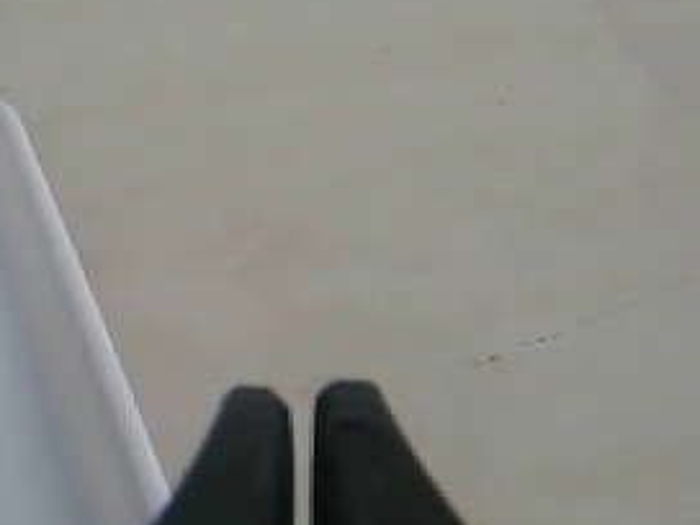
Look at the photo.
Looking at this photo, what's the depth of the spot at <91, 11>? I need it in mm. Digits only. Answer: 524
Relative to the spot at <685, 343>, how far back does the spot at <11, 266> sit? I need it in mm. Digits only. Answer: 68
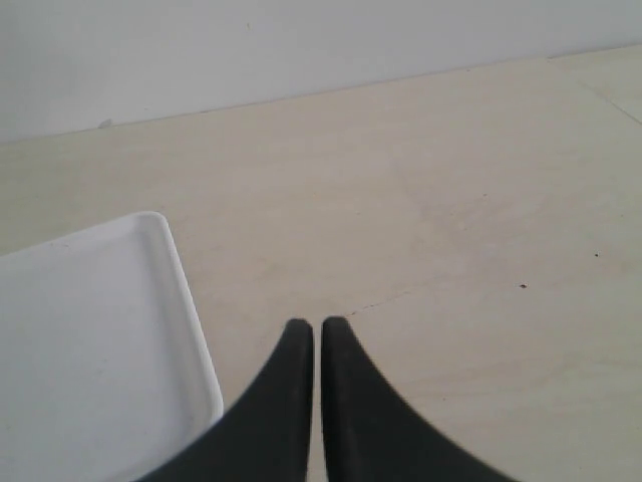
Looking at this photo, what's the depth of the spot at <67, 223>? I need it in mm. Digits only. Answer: 481
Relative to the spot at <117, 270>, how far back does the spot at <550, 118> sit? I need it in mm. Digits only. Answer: 125
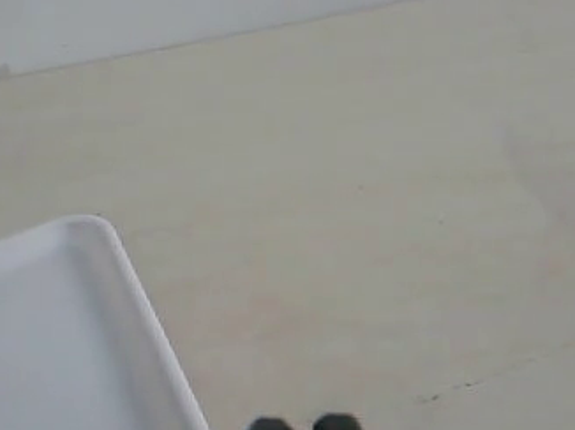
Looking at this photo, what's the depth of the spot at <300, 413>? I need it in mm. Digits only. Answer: 346
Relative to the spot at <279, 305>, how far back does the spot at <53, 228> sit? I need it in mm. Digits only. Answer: 82
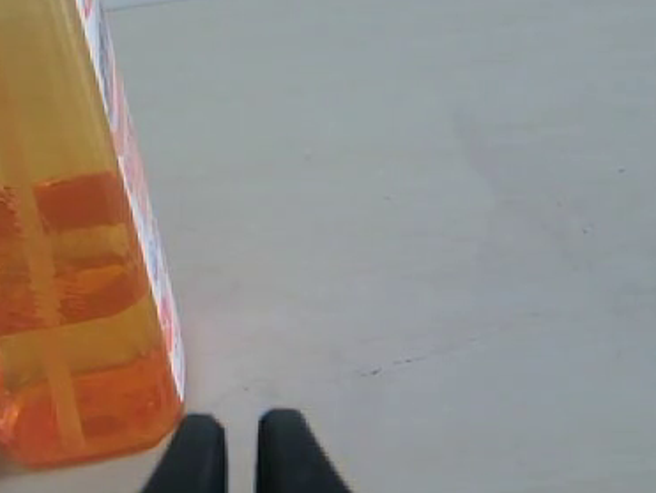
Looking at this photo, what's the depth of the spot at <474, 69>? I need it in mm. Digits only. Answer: 542
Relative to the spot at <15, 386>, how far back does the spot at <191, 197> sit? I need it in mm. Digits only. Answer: 161
